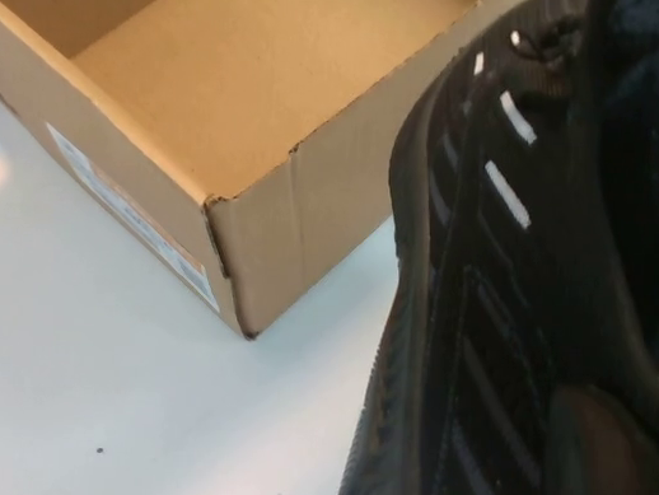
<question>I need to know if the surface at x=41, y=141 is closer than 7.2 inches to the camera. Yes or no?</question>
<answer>No.</answer>
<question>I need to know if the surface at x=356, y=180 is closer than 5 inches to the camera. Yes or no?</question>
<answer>No.</answer>
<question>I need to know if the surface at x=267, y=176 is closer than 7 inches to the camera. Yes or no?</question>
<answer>No.</answer>
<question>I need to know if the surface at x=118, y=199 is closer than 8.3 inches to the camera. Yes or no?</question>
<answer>No.</answer>
